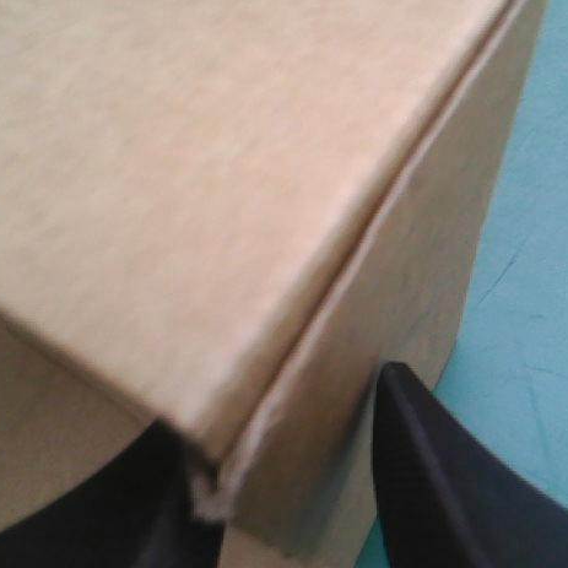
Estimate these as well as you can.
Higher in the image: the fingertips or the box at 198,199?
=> The box at 198,199
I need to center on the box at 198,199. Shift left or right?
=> Left
